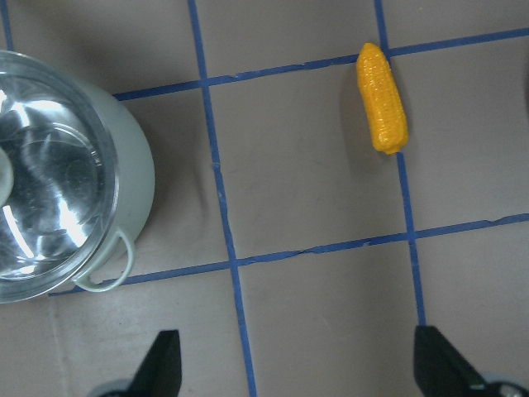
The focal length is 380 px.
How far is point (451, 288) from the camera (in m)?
0.500
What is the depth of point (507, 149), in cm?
49.1
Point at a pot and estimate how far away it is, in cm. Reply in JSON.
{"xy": [78, 169], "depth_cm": 46.1}
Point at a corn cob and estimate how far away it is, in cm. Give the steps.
Location: (386, 117)
Endpoints: (367, 43), (394, 152)
Apparent span = √((394 - 367)² + (152 - 43)²) = 112 px
True span ≈ 13.6 cm
Distance = focal length × true span / apparent span = 380 × 13.6 / 112 = 46.1 cm
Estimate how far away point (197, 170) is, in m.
0.493
